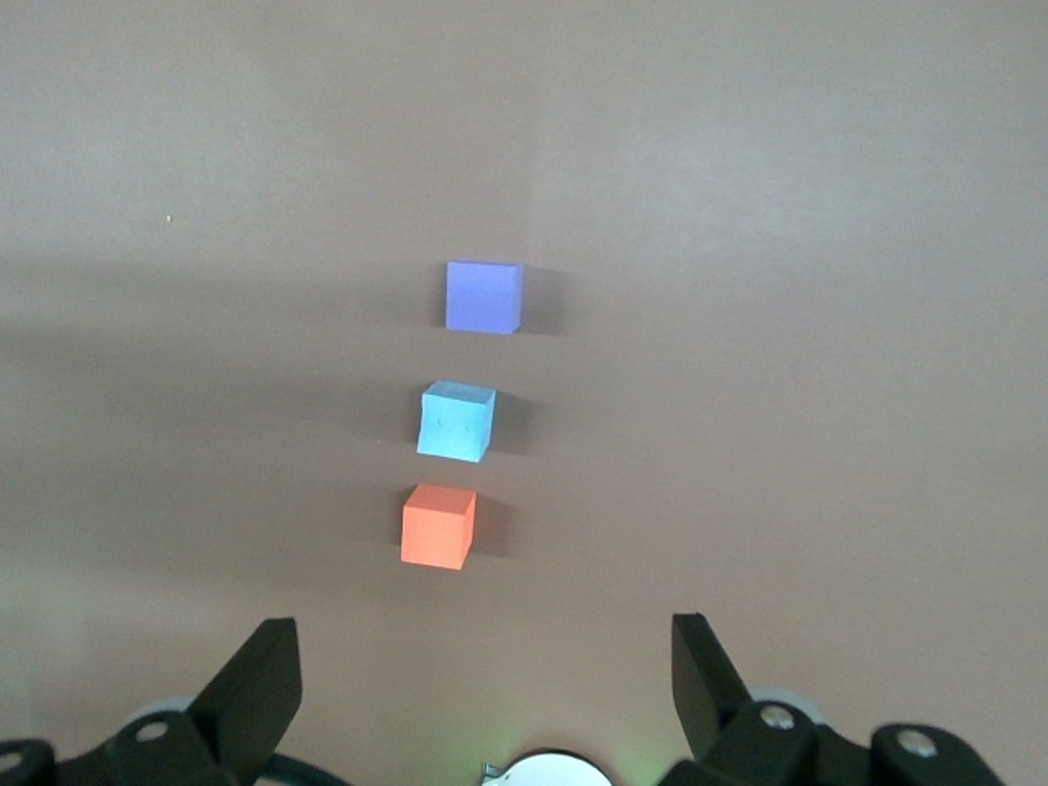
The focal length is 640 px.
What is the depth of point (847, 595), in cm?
65.2
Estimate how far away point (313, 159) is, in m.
0.61
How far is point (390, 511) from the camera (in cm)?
70.0
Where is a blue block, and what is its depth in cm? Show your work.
Pixel: (456, 410)
Edges: (423, 416), (491, 426)
Size in the image = √((491 - 423)² + (426 - 416)²) = 69 px
True size ≈ 6.5 cm
Distance = focal length · true size / size in the image = 640 · 6.5 / 69 = 60.3 cm
